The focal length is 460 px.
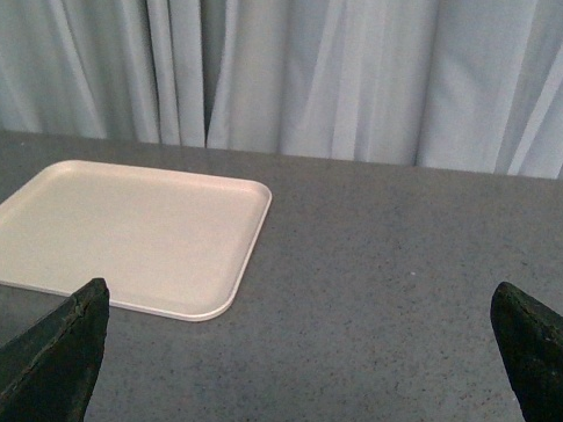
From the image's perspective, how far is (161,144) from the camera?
70.3 cm

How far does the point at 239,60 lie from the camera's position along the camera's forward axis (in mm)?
605

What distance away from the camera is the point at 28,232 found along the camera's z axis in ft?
1.671

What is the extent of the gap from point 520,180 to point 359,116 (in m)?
0.232

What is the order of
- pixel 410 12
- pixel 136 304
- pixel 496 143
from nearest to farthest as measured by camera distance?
pixel 136 304
pixel 410 12
pixel 496 143

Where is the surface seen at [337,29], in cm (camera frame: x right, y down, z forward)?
(6.4, -21.1, 53.0)

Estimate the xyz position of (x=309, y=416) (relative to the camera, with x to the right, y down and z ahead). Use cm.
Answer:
(2.0, 14.9, 34.0)

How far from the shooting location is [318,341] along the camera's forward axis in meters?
0.396

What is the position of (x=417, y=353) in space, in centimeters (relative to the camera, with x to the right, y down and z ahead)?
(11.1, 11.7, 38.8)

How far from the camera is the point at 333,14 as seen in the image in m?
0.518

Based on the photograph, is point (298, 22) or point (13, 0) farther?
point (13, 0)

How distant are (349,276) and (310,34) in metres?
0.290

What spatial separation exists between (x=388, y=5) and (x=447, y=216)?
257mm

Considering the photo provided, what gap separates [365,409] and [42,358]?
0.314 meters

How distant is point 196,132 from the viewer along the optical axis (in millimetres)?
681

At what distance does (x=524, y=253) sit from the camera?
49.8 cm

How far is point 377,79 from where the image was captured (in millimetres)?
584

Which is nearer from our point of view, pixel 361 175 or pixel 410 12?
pixel 410 12

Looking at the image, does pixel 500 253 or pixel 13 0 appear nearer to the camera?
pixel 500 253

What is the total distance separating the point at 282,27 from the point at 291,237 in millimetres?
265

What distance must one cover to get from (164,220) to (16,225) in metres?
0.170

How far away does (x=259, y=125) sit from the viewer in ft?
2.195

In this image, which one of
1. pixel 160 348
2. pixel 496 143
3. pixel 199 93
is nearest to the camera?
pixel 160 348
